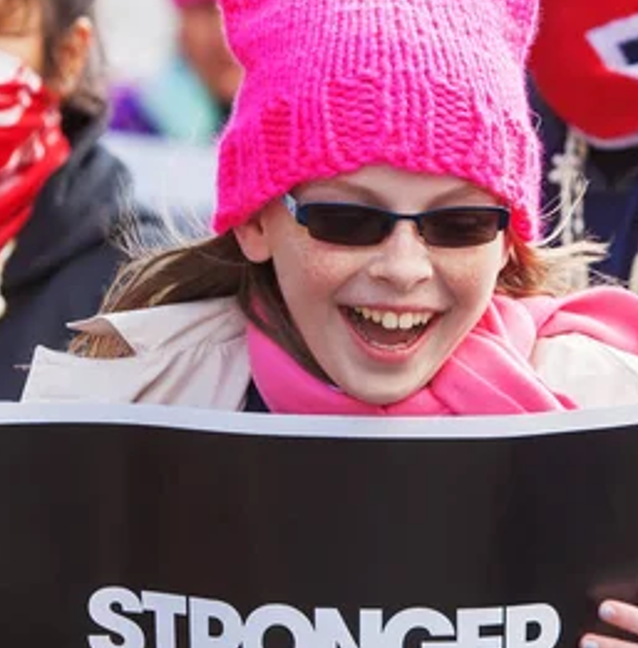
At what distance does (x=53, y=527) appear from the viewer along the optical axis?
2.60m

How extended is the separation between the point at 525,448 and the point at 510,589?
0.40 feet

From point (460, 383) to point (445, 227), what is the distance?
15 cm

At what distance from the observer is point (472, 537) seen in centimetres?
252

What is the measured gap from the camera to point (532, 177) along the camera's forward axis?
2.62 metres

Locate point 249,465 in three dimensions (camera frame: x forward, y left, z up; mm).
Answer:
(2536, 59, -121)

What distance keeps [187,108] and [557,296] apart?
4.24 metres

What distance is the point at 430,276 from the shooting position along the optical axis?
2528 mm

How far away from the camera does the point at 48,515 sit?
8.51 ft

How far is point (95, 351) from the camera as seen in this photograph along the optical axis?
9.05 feet

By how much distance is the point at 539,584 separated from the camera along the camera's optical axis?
255 centimetres

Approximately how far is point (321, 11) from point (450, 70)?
0.43ft

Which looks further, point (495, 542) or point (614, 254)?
point (614, 254)

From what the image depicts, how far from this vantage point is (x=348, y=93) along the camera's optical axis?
8.23 ft

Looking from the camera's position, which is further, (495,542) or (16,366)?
(16,366)

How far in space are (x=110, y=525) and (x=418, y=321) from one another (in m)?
0.32

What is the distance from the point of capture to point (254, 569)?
2541 mm

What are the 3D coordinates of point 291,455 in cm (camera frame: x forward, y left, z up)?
(253, 2, -11)

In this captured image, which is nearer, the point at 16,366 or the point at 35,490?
the point at 35,490

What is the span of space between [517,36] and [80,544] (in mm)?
593

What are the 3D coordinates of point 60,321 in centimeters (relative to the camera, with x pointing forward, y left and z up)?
(364, 31, 0)
